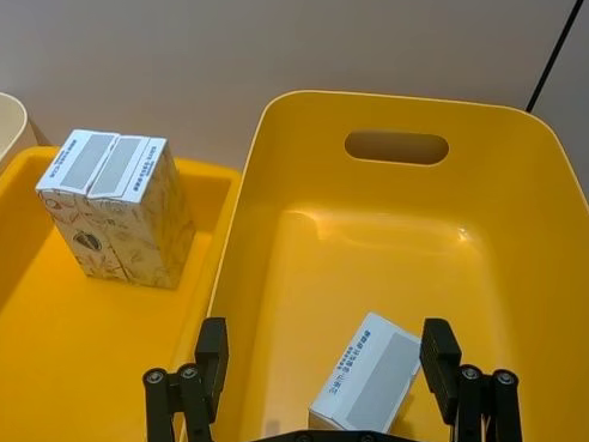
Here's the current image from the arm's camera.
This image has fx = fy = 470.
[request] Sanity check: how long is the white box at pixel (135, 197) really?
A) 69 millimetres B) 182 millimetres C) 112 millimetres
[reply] C
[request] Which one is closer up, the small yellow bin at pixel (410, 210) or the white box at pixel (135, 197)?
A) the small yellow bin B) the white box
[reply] B
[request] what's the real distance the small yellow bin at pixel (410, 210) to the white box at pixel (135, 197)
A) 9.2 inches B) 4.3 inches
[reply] A
